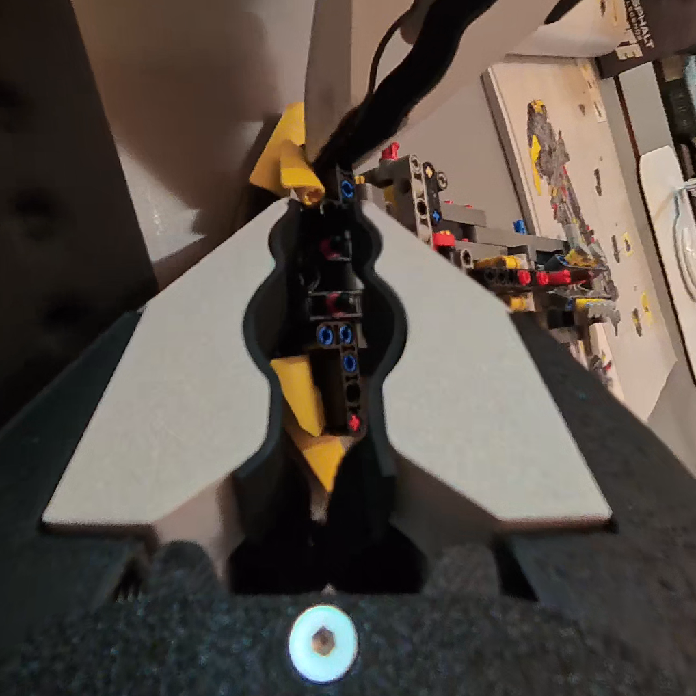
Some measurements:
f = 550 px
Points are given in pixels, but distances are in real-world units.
A straight line from the spot at pixel (562, 590) to the spot at pixel (97, 319) would be 9.1 cm long.
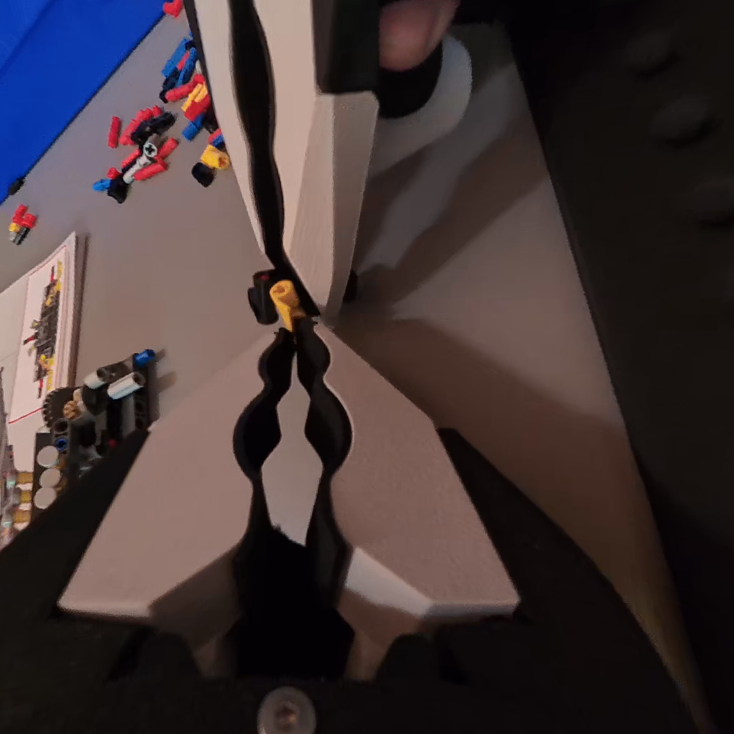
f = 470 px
A straight line from the spot at pixel (152, 50) to the spot at pixel (639, 12) would be 29.5 cm long.
